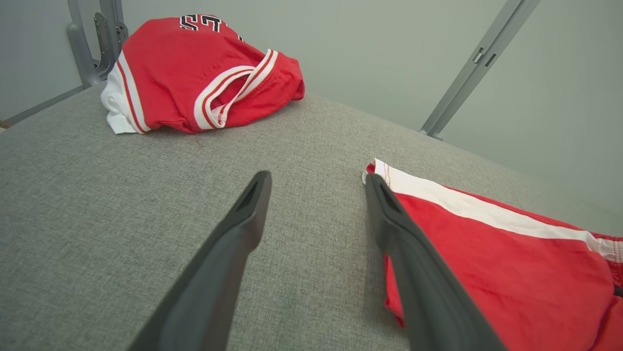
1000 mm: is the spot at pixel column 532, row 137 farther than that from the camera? no
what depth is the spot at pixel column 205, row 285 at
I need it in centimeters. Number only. 6.1
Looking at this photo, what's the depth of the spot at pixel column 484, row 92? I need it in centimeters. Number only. 62.7
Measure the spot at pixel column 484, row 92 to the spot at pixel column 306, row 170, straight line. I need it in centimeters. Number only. 64.9
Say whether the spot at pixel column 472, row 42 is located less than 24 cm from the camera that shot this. no
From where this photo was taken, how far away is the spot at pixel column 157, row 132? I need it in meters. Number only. 0.212
